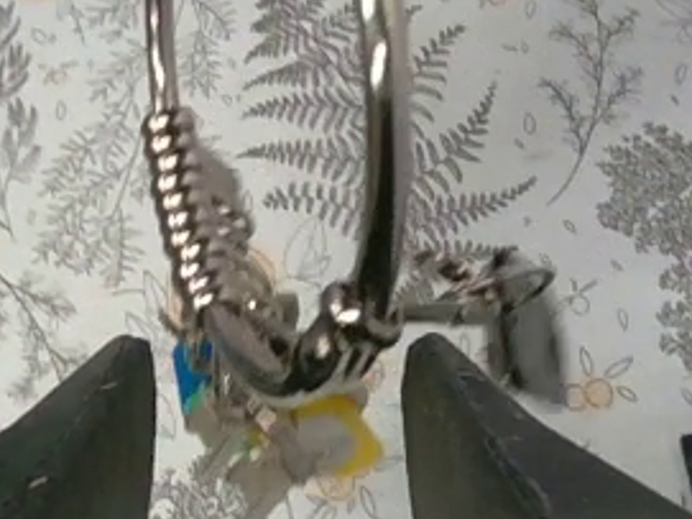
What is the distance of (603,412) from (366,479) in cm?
8.1

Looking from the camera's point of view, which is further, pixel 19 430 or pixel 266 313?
pixel 266 313

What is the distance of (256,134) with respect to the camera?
0.42 m

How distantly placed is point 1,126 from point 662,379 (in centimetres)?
26.9

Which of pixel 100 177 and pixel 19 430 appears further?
pixel 100 177

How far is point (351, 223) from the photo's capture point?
0.41 meters

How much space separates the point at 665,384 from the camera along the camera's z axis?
0.37m

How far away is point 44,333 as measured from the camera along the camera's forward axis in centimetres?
40.1

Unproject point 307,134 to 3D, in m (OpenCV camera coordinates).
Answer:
(-0.015, -0.048, 0.423)

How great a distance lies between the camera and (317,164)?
1.369 feet

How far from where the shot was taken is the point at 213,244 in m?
0.16

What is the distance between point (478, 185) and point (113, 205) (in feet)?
0.45

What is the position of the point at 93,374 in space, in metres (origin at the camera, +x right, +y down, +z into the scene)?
(-0.029, 0.013, 0.126)

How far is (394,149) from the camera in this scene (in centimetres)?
11.9

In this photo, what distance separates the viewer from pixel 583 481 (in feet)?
0.31

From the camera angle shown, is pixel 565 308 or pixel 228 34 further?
pixel 228 34

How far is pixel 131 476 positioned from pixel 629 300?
285mm
